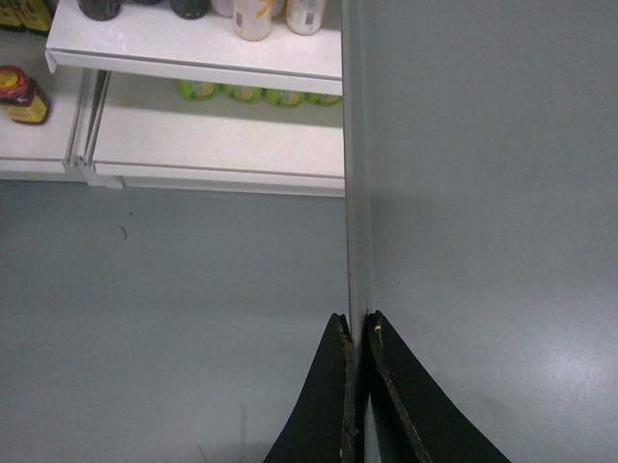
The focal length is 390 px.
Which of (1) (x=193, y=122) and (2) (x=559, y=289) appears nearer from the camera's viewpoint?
(2) (x=559, y=289)

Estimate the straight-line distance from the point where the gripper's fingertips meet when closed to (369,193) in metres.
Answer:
0.041

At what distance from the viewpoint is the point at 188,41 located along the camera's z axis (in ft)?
2.176

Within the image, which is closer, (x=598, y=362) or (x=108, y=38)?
(x=598, y=362)

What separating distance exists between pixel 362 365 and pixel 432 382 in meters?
0.020

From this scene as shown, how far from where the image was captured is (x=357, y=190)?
11.7cm

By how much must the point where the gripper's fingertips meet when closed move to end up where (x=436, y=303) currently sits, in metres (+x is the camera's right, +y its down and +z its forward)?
(0.024, -0.005, 0.007)

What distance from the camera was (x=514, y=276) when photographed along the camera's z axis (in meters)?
0.116

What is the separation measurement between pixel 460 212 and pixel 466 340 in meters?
0.036

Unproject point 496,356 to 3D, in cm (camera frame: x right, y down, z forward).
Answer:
(4.9, 3.3, 10.7)

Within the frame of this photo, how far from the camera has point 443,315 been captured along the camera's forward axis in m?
0.107

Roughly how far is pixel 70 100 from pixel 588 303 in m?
1.032

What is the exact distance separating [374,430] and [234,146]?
0.880 metres

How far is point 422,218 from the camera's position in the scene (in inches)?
4.44

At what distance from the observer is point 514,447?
0.101 m

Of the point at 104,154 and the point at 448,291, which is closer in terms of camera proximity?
the point at 448,291

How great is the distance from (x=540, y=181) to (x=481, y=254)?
0.116ft

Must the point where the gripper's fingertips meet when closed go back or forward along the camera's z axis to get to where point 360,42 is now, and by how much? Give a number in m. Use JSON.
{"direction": "forward", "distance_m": 0.039}

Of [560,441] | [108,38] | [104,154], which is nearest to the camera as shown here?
[560,441]

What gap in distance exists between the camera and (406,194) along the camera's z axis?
112 mm

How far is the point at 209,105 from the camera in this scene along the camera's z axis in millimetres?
929

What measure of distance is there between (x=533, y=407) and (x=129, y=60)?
0.729 metres

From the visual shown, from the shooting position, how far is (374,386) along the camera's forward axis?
8.5 centimetres

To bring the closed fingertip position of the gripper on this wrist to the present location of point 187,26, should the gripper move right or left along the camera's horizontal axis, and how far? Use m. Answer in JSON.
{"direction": "left", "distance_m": 0.237}

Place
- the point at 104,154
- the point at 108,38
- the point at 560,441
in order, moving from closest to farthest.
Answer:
the point at 560,441
the point at 108,38
the point at 104,154

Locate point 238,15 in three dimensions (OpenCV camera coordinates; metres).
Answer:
(-0.136, -0.375, 0.652)

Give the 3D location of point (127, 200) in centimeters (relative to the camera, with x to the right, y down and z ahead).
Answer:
(-45.3, -9.1, 91.7)
